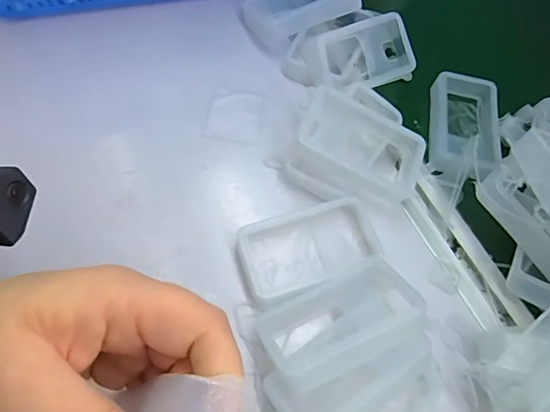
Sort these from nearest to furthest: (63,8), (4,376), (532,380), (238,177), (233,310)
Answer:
(4,376), (532,380), (233,310), (238,177), (63,8)

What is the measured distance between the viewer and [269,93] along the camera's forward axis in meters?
0.376

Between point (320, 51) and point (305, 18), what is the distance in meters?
0.043

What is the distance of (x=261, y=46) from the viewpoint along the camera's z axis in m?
0.403

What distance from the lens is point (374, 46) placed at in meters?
0.395

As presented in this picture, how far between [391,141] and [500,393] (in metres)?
0.184

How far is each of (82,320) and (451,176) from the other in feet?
0.940

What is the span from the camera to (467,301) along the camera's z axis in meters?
0.317

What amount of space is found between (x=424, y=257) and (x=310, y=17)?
219 mm

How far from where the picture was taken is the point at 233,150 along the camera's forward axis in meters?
0.345

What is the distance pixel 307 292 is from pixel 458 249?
0.131 meters

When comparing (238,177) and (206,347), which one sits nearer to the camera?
(206,347)

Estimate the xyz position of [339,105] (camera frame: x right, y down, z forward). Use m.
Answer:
(0.047, -0.073, 0.327)

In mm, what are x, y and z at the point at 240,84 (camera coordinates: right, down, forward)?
(-29, -103, 378)

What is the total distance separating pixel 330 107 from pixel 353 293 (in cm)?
13.4

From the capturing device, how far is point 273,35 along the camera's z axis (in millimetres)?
385

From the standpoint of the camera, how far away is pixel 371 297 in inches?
11.40

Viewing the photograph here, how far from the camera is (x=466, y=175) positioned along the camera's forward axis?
1.102ft

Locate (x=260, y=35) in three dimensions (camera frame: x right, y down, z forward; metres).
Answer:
(-0.013, -0.152, 0.397)

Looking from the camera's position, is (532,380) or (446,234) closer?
(532,380)

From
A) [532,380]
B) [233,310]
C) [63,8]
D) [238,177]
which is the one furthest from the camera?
[63,8]

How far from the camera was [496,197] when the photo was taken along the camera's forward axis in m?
0.307

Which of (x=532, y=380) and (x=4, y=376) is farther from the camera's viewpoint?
(x=532, y=380)
